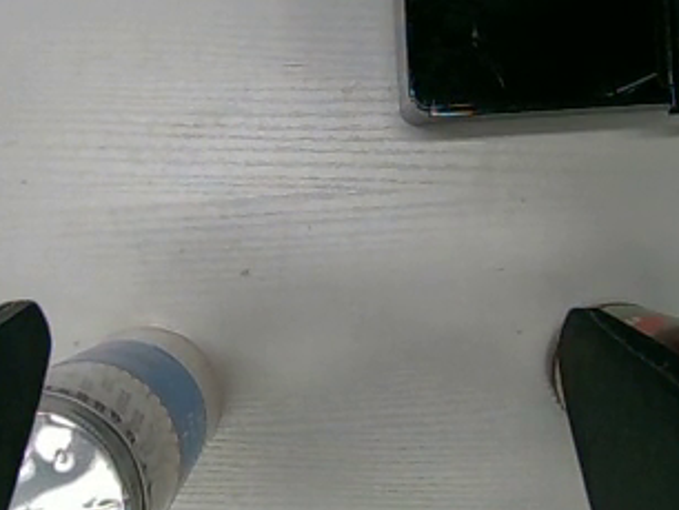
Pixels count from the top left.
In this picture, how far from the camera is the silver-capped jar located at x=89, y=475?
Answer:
It's about 208 mm away.
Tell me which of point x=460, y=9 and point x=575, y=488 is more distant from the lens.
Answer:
Point x=575, y=488 sits farther back.
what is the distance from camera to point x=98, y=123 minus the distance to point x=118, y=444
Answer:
It's 135 mm farther away.
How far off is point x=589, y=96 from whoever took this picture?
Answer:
304 mm from the camera.
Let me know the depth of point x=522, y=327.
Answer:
It's about 353 mm away.
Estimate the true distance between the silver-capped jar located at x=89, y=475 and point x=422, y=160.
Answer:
~194 mm
